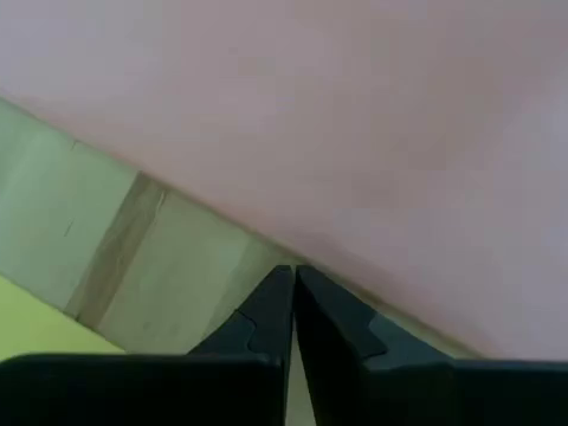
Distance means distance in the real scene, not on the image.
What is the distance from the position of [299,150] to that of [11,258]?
0.337ft

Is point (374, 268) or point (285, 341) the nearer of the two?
point (285, 341)

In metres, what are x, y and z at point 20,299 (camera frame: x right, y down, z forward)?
(-0.086, 0.028, 0.118)

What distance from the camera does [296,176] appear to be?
0.389 feet

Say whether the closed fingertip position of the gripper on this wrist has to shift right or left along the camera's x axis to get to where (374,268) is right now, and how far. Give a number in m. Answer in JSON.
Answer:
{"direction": "right", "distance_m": 0.023}

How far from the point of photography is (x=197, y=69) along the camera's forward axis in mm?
129

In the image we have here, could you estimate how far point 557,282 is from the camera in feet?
0.350

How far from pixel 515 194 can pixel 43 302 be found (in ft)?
0.483

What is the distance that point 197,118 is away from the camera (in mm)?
125

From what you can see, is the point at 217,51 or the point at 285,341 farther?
the point at 217,51

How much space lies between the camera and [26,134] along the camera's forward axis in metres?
0.131

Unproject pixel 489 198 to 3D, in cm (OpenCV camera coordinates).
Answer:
(5.8, -0.4, 11.3)

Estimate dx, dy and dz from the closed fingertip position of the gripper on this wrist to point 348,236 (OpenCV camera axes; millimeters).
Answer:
(16, -13, 4)

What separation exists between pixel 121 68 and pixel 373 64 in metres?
0.086

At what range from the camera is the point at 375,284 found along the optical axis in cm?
11.1

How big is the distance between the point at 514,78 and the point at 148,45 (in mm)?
119

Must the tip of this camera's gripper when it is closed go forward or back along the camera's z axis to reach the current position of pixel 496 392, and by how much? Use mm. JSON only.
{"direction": "back", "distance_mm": 73}

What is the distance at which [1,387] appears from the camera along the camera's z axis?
1.30 inches

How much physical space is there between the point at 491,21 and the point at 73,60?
0.142 metres

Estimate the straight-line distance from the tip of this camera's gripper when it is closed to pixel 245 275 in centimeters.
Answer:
1.5

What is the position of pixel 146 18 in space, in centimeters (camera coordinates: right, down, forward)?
(-5.0, -7.0, 13.5)

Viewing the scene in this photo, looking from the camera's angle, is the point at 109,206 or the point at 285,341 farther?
the point at 109,206

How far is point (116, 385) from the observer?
3.4 cm

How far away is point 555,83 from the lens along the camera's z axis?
4.63 inches

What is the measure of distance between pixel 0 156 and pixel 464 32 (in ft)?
0.534
